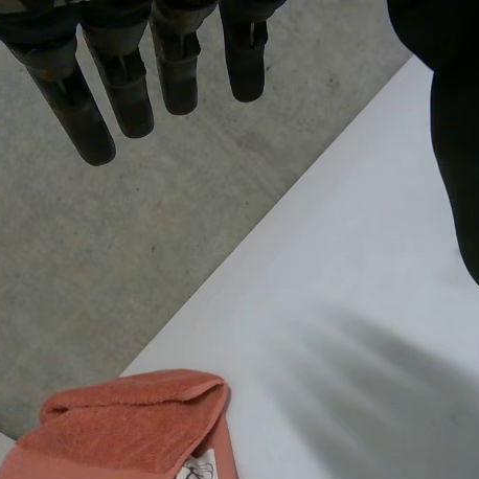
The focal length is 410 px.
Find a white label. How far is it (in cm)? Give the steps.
Pixel: (200, 476)
Edge pixels: (178, 473), (217, 473)
Size in pixels = 217 − 178 = 39 px
Actual size ≈ 2.8 cm
Distance = focal length × actual size / size in pixels = 410 × 2.8 / 39 = 29.4 cm
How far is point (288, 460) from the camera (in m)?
0.27
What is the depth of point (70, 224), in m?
0.61
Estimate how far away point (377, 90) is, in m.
0.74
